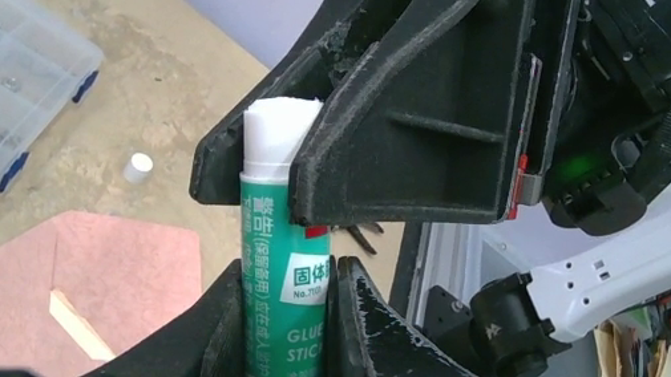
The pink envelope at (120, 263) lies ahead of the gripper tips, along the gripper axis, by 17 cm.
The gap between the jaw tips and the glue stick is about 3 cm.
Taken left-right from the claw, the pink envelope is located 16 cm left.
